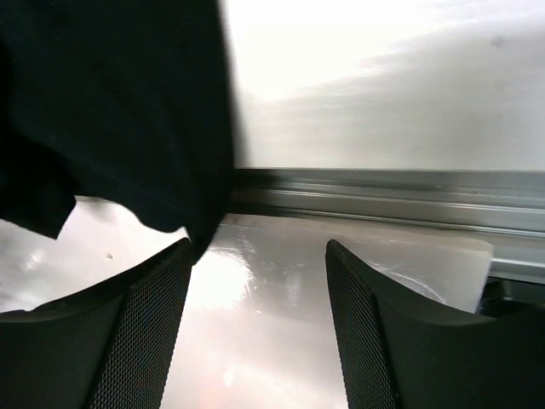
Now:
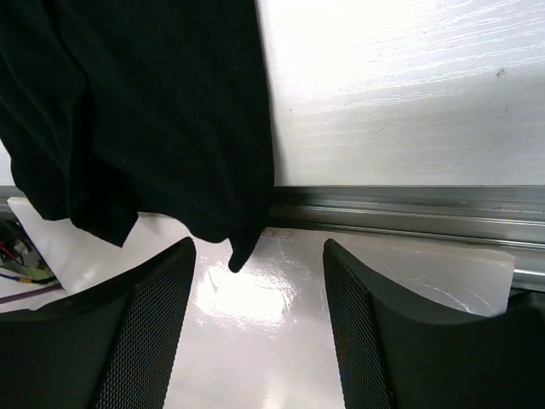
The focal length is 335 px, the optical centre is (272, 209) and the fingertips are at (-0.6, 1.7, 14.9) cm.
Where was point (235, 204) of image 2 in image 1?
[190, 190]
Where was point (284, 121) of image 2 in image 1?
[244, 91]
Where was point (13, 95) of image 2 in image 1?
out of view
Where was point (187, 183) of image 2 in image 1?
[130, 165]
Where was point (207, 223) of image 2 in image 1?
[158, 210]
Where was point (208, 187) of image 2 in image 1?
[155, 170]
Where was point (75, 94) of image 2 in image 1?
out of view
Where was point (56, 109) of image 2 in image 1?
out of view
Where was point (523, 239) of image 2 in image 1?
[496, 225]
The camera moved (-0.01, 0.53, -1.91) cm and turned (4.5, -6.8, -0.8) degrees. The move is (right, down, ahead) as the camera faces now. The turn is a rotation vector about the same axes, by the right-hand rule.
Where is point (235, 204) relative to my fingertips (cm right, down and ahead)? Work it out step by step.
Same point in image 1: (190, 190)
Lens distortion: small
Corrected for the turn = (190, 190) rotated by (-4.5, 6.8, 0.8) degrees = (231, 216)
Disparity in y = 216 - 204 = 12 px
Pixels from centre = 216 - 209 = 7 px
Depth = (focal length * move down - pixels from centre * move ahead) / disparity = (335 * 0.53 - 7 * (-1.91)) / 12 = (177.55 - (-13.37)) / 12 = 190.92 / 12 = 15.9 cm
Right of the camera = (x - centre x) * depth / focal length = (235 - 272) * 15.9 / 335 = -1.8 cm
Down from the camera = (y - centre y) * depth / focal length = (204 - 209) * 15.9 / 335 = -0.2 cm
Offset = (right, down, depth) - fingertips = (-1.8, -0.2, 15.9) - (-0.6, 1.7, 14.9) = (-1.2, -1.9, 1.0) cm
Would the fingertips close on that exact spot? no
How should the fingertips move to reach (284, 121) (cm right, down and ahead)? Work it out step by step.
Same point in image 1: (244, 91)
Lens distortion: small
Corrected for the turn = (244, 91) rotated by (-4.5, 6.8, 0.8) degrees = (285, 120)
Disparity in x = 285 - 284 = 1 px, too small to triangulate
Estimated depth ~ 14.7 cm
Right of the camera = (x - centre x) * depth / focal length = (284 - 272) * 14.7 / 335 = 0.5 cm
Down from the camera = (y - centre y) * depth / focal length = (121 - 209) * 14.7 / 335 = -3.9 cm
Offset = (right, down, depth) - fingertips = (0.5, -3.9, 14.7) - (-0.6, 1.7, 14.9) = (1.1, -5.6, -0.2) cm
Would the fingertips close on that exact spot? no
